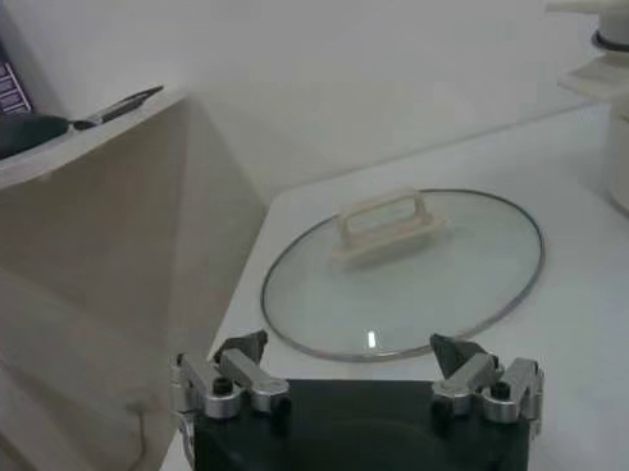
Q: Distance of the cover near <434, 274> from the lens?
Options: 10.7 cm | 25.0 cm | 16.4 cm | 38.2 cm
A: 38.2 cm
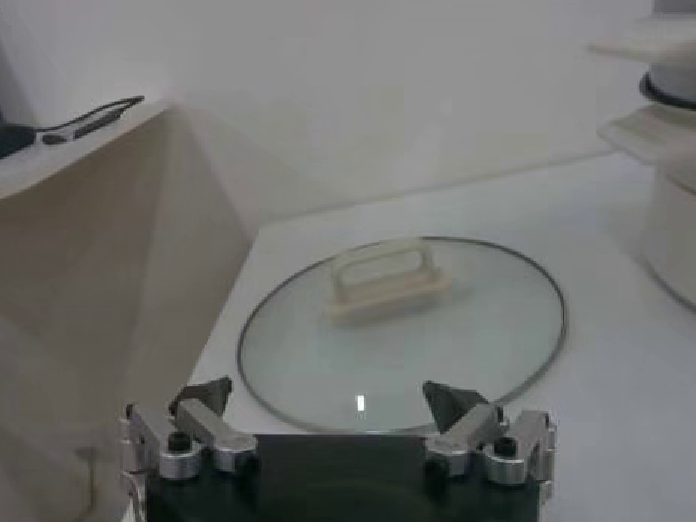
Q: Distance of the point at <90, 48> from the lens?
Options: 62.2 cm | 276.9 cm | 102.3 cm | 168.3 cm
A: 62.2 cm
